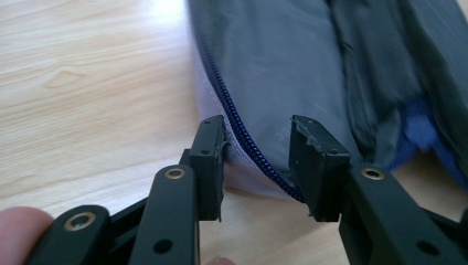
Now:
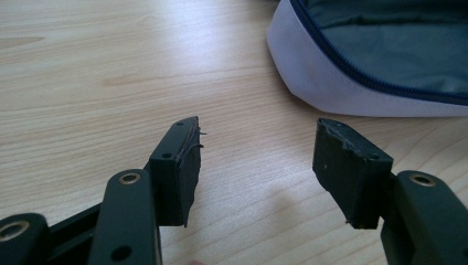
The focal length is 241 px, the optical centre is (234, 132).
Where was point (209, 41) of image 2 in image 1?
[139, 110]
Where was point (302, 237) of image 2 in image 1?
out of view
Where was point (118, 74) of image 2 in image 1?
[6, 178]
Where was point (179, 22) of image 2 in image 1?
[101, 80]
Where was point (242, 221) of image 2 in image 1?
out of view
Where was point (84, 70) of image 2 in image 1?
out of view
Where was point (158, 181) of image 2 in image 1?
on the gripper
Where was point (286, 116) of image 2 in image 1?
[231, 230]
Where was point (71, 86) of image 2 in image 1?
out of view
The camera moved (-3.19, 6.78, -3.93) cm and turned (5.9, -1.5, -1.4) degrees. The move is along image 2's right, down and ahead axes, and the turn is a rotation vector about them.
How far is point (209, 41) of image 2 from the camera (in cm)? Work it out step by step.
Match in image 1: (139, 110)
Lens distortion: small
Without the rotation = (139, 110) rotated by (-5.9, 1.5, 1.4) degrees = (147, 133)
Disparity in y = 133 − 41 = 92 px
Pixels from centre = 133 − 132 = 1 px
Depth = (focal length × move down − pixels from centre × move ahead) ÷ disparity = (241 × 6.78 − 1 × (-3.93)) ÷ 92 = (1633.98 − (-3.93)) ÷ 92 = 1637.91 ÷ 92 = 17.8 cm
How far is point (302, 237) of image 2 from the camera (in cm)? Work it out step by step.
Match in image 1: out of view, so can't triangulate
Depth ≈ 11.1 cm
